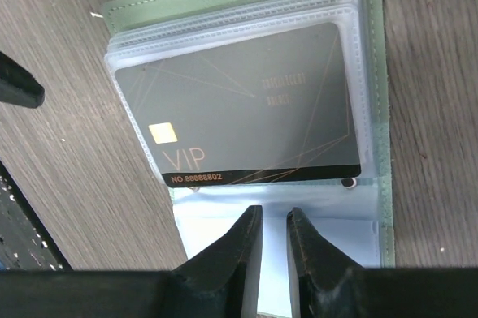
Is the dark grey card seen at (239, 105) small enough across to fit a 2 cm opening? Nope.
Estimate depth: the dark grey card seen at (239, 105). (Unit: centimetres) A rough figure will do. 12 cm.
